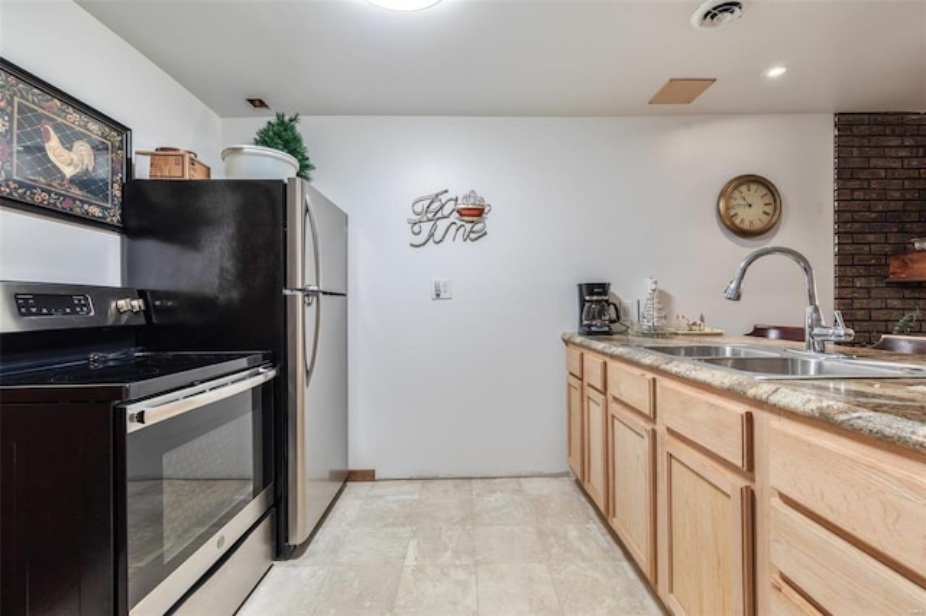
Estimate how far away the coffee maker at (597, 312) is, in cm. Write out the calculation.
Edges: (599, 282), (599, 335)
Real size ≈ 30.9 cm
Size in pixels = 335 − 282 = 53 px
Focal length ≈ 440 px
Distance from the camera = focal length × real size ÷ size in pixels = 440 × 30.9 ÷ 53 = 256.5 cm
